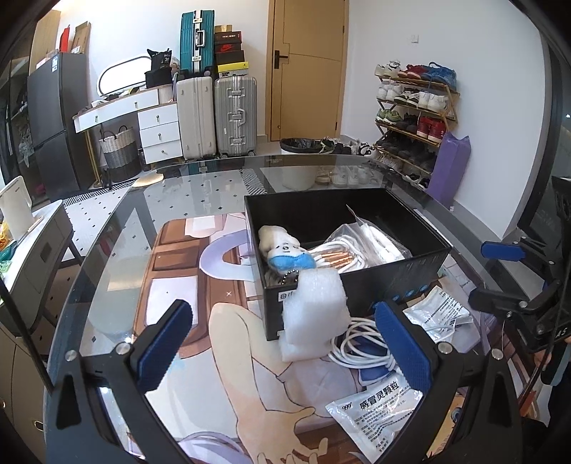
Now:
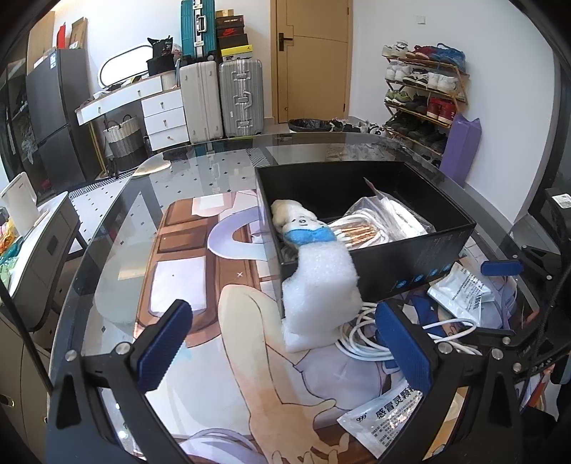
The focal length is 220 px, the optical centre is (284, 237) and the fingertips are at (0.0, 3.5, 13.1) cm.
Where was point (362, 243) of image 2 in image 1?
[339, 268]
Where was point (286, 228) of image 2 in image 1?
[270, 254]
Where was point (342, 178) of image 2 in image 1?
[326, 205]
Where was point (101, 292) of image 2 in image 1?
[95, 304]
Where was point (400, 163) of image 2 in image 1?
[382, 190]
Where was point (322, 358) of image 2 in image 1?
[302, 371]
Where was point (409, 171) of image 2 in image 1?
[390, 197]
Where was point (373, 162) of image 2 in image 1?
[356, 190]
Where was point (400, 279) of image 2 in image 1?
[375, 300]
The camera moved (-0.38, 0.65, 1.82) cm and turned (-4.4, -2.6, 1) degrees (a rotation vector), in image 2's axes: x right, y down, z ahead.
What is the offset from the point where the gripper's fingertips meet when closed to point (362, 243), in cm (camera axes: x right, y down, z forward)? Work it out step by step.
Same point in image 1: (339, 268)
Lens distortion: too large to triangulate
Estimated depth ≈ 15.8 cm
Right of the camera ≈ 5.8 cm
Down from the camera ≈ 0.5 cm
From the fingertips = (right, down, depth) − fingertips = (5.8, 0.5, 15.8) − (0.0, 3.5, 13.1) = (5.8, -3.0, 2.7) cm
Between the fingers? no
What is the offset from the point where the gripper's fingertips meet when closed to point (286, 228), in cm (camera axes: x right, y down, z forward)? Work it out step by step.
Same point in image 1: (270, 254)
Lens distortion: small
Without the rotation = (270, 254) rotated by (4.4, 2.6, -1) degrees = (280, 237)
Shift in y = 237 − 228 = 9 px, too small to triangulate
Estimated depth ≈ 15.4 cm
Right of the camera = (x − centre x) × depth / focal length = (286 − 284) × 15.4 / 220 = 0.1 cm
Down from the camera = (y − centre y) × depth / focal length = (228 − 237) × 15.4 / 220 = -0.6 cm
From the fingertips = (right, down, depth) − fingertips = (0.1, -0.6, 15.4) − (0.0, 3.5, 13.1) = (0.1, -4.1, 2.3) cm
Between the fingers? no
